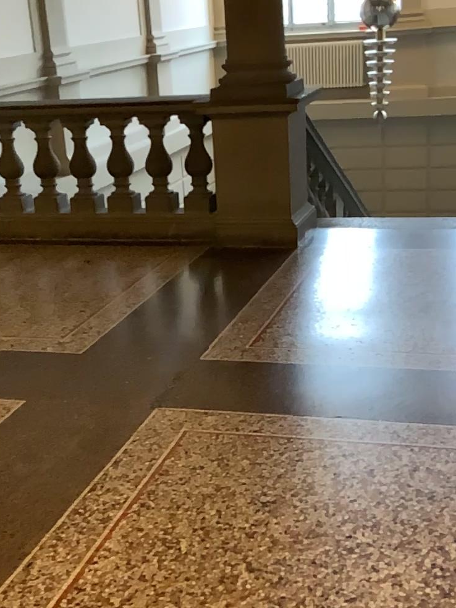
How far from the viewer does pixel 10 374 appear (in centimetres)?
418

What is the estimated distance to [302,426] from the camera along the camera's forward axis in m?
3.54

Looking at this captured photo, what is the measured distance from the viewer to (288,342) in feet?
14.4

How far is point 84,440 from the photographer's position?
3519mm

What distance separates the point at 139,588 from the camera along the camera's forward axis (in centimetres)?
260

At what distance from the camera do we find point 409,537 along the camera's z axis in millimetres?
2772

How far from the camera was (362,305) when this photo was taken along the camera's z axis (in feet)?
15.9

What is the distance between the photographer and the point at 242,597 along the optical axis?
2.54 metres

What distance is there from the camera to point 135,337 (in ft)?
14.9
